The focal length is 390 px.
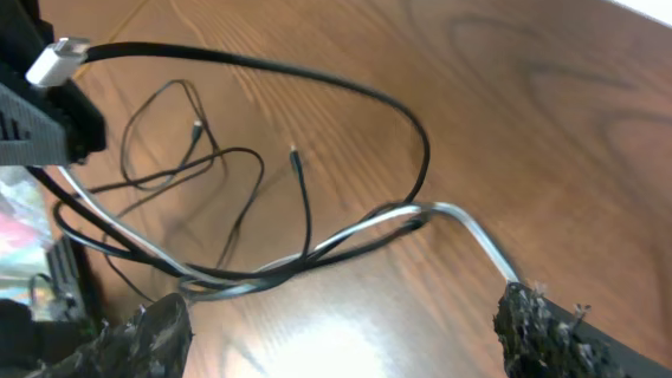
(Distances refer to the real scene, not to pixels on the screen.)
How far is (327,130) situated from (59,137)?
0.383 m

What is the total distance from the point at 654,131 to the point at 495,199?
0.478ft

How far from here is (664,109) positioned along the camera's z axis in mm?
343

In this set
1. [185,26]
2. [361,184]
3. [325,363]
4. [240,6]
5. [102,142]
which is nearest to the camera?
[102,142]

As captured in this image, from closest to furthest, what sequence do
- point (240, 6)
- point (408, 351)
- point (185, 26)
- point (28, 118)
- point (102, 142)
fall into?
point (28, 118) < point (102, 142) < point (408, 351) < point (240, 6) < point (185, 26)

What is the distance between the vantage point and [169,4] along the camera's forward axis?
0.756 meters

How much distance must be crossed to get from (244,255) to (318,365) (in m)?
0.167

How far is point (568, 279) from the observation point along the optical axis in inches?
13.27

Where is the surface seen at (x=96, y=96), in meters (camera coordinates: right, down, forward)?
(-0.491, -0.190, 0.774)

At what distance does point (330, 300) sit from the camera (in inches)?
16.81

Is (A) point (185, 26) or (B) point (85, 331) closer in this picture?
(B) point (85, 331)

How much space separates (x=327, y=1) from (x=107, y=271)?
0.541m

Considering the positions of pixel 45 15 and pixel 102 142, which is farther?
pixel 45 15

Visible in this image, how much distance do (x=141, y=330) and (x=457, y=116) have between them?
406 mm

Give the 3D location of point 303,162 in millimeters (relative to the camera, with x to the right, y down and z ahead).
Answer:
(-42, -35, 498)

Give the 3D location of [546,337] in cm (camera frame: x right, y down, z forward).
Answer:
(4.0, 2.8, 7.3)

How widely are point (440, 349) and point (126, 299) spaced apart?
460 mm

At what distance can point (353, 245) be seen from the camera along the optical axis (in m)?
0.434

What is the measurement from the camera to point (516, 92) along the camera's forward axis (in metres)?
0.405

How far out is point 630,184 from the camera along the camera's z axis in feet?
1.107

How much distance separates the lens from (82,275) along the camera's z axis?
0.604 meters

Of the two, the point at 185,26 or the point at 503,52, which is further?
the point at 185,26

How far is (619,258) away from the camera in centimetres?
32.6
